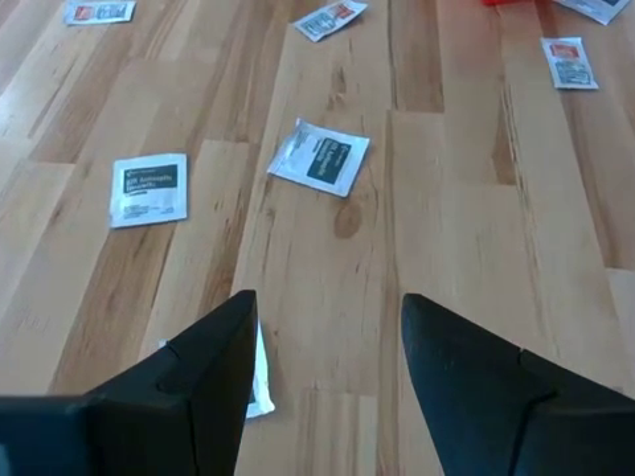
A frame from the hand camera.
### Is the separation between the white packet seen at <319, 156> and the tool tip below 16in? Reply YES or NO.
YES

